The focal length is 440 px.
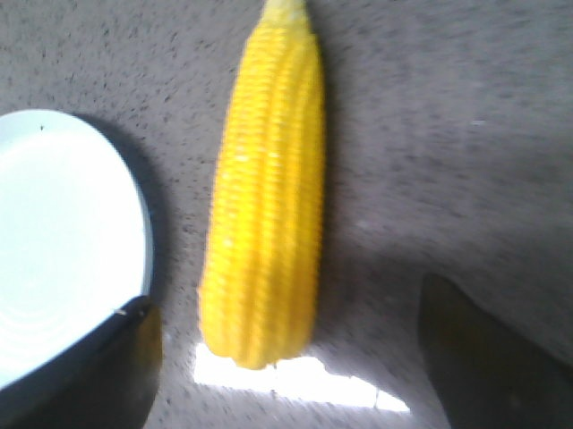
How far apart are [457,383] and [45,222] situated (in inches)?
10.00

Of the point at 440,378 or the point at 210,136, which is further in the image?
the point at 210,136

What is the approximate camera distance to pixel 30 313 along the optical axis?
259 millimetres

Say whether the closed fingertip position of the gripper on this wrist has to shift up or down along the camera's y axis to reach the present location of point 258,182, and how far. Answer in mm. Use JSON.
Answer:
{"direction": "up", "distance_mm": 41}

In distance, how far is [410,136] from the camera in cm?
21.9

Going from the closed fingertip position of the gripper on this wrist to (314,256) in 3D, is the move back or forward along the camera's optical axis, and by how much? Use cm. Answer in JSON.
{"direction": "forward", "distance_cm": 7.9}

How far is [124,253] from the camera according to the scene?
0.809 ft

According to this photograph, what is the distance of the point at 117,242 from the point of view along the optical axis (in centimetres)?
25.1

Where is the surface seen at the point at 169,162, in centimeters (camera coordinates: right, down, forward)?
(-6.6, -2.4, 25.7)

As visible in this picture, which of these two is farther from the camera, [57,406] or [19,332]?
[19,332]

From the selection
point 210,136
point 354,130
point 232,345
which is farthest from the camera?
point 210,136

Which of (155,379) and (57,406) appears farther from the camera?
(155,379)

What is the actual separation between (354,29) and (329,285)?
0.451ft

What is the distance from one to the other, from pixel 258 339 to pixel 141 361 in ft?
0.262

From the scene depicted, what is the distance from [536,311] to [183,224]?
176 millimetres

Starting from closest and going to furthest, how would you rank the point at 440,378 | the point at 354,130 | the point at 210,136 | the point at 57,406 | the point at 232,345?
the point at 57,406 < the point at 440,378 < the point at 232,345 < the point at 354,130 < the point at 210,136

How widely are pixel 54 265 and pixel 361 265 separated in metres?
0.179

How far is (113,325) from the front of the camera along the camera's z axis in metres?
0.095

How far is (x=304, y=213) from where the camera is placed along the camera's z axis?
0.627 feet

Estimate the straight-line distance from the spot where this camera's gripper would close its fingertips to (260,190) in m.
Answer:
0.080

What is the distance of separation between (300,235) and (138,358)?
9.9 centimetres

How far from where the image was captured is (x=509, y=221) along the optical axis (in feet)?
0.649

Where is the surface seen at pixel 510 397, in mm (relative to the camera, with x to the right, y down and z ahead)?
(38, 33, 75)

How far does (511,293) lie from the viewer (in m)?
0.192

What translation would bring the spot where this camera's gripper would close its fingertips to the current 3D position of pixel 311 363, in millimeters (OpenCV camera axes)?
(10, 44, 95)

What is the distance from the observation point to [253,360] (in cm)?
17.9

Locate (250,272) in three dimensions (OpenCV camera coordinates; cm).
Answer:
(-1.4, 2.8, 18.0)
